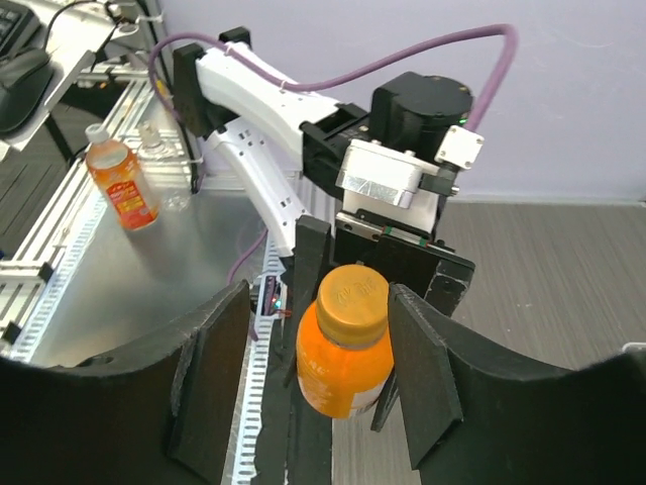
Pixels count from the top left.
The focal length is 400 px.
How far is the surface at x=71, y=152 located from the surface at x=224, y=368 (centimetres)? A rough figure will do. approx. 208 cm
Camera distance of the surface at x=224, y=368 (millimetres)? approx. 112 mm
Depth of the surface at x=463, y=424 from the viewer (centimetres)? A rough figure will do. approx. 7 cm
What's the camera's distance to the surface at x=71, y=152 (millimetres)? approx. 1796 mm
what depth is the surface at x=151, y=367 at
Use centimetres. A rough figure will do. approx. 7 cm
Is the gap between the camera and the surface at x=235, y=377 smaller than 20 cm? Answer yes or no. yes
